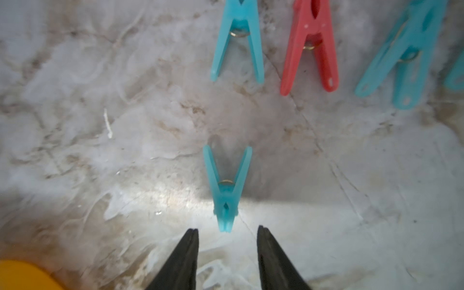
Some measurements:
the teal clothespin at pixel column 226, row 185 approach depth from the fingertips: 2.3cm
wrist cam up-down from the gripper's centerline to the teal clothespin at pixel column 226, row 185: up 1.6cm
